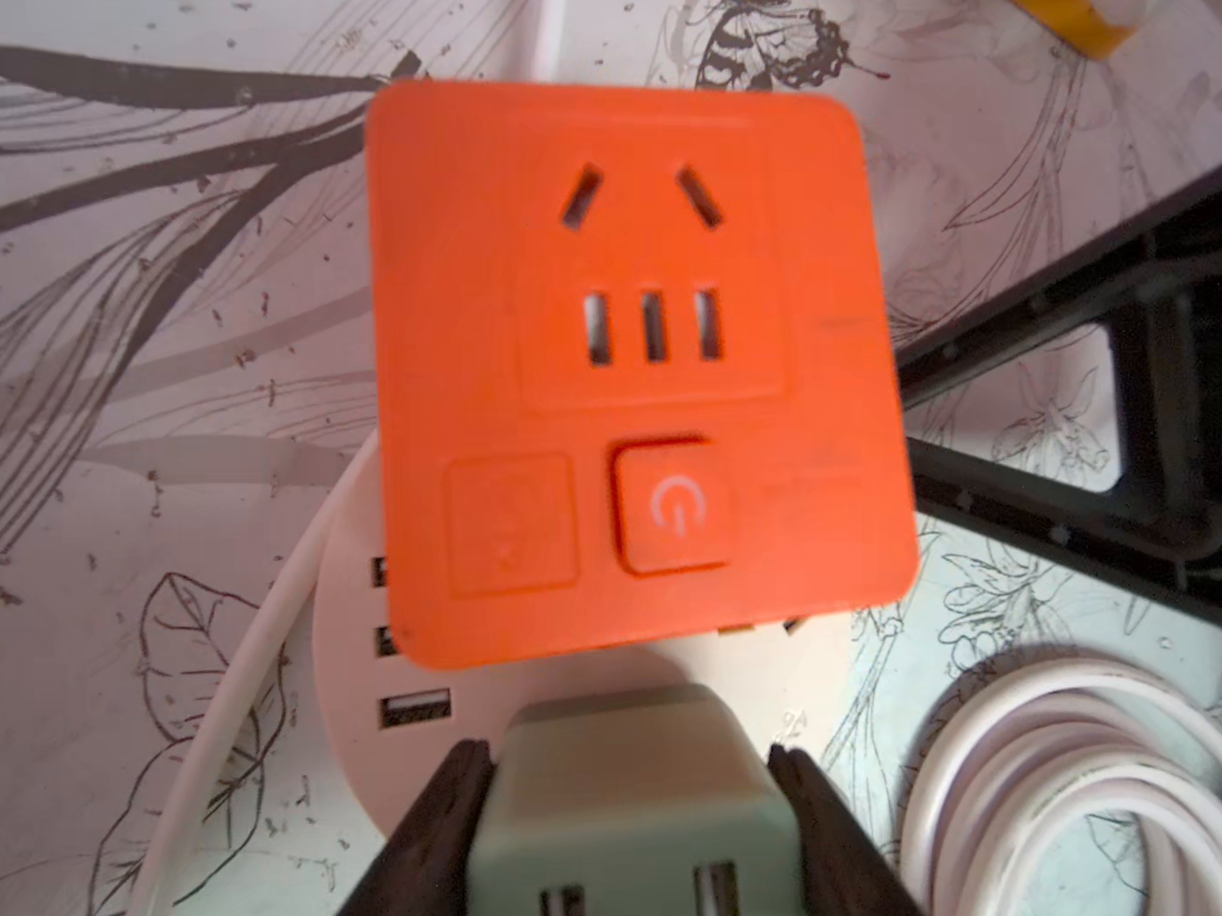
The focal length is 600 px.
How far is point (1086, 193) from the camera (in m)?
0.194
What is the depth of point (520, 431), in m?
0.067
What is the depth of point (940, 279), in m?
0.178
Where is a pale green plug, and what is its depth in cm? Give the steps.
Location: (622, 821)
Edge pixels: (474, 834), (798, 834)
Apparent size = 798 − 474 = 324 px
Real size ≈ 3.7 cm
Depth = focal length × real size / apparent size = 600 × 3.7 / 324 = 6.9 cm
